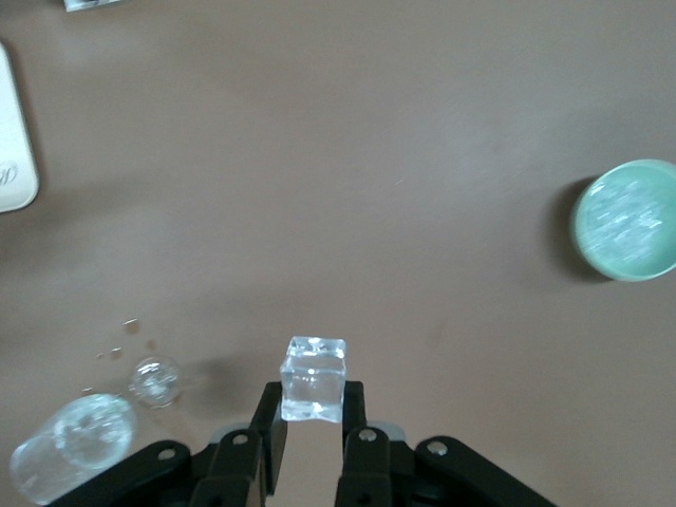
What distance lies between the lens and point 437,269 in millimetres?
524

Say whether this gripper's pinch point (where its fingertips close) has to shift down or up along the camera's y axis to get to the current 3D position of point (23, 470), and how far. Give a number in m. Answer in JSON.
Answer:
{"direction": "down", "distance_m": 0.131}

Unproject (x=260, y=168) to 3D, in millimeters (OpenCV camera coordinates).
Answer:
(-102, -110, 520)

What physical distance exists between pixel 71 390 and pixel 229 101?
444mm

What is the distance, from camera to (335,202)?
1.708 ft

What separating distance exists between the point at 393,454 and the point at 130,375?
536 mm

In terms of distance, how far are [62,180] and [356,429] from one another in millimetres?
570

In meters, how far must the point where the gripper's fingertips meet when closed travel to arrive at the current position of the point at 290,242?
0.375

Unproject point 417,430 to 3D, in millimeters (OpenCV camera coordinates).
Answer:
(103, 233, 542)

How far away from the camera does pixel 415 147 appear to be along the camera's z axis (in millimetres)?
512

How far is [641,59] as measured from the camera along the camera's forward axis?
0.494m

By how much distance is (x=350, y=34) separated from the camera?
19.80 inches

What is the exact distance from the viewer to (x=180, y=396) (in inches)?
21.61

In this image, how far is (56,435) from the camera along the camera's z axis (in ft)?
1.250

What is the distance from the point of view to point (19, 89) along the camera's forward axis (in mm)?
521

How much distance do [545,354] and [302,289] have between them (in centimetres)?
32.7

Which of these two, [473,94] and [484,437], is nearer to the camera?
[473,94]

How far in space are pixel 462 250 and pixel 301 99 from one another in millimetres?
278

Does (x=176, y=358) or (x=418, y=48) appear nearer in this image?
(x=418, y=48)

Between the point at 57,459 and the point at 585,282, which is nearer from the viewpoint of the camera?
the point at 57,459

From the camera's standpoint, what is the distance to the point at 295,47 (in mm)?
506

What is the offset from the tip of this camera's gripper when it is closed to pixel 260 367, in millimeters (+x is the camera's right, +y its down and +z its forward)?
(-96, 89, 378)

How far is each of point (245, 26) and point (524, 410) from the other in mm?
609

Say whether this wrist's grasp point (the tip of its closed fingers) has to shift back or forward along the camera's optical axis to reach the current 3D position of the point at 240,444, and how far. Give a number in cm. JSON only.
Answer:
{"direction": "back", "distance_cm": 5.0}

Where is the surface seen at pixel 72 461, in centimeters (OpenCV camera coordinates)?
(-24.9, 19.1, 37.6)
